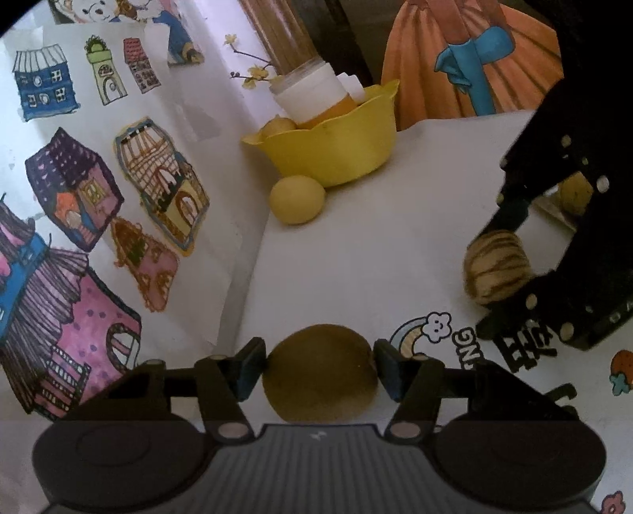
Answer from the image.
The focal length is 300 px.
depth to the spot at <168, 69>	0.21 metres
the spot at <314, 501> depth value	0.04 metres
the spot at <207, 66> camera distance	0.30 metres
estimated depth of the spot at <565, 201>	0.17 metres
